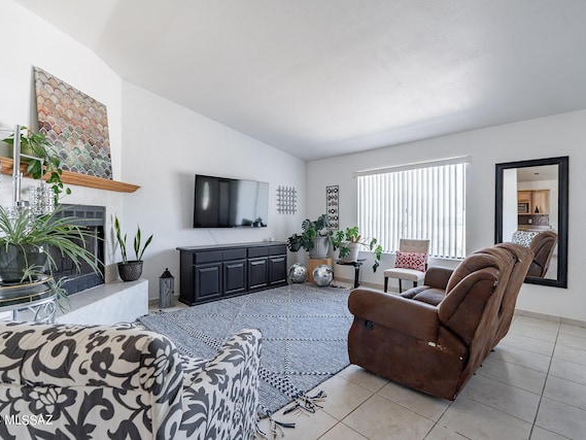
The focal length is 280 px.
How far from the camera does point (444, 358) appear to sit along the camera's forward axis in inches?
68.2

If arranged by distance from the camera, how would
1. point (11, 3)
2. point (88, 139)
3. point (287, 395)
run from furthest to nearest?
point (88, 139) → point (11, 3) → point (287, 395)

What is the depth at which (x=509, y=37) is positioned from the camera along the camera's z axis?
7.16ft

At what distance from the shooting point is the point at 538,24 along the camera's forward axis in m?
2.05

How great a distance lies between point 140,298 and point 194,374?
2.59 m

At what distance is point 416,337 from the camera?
1.83 metres

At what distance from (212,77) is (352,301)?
115 inches

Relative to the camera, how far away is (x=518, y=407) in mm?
1780

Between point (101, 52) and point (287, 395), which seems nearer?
point (287, 395)

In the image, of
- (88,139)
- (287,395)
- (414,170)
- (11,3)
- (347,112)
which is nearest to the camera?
(287,395)

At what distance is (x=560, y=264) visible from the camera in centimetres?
328

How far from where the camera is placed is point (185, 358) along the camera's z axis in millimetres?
1354

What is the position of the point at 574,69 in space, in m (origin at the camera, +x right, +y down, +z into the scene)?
(2.48, -1.32, 2.50)

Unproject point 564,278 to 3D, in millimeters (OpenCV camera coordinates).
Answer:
(3124, 675, 3257)

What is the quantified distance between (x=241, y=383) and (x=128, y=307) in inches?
99.5

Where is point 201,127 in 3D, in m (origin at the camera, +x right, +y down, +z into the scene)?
(-1.42, -1.44, 4.38)

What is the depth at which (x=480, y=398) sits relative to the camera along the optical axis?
1869 mm

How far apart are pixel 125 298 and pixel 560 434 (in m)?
3.60

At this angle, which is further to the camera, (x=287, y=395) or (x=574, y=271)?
(x=574, y=271)

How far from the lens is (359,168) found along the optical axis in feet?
17.0

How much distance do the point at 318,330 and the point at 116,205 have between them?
2.80 metres

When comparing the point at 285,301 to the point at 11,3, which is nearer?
the point at 11,3

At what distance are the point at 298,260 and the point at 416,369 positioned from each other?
13.2 feet
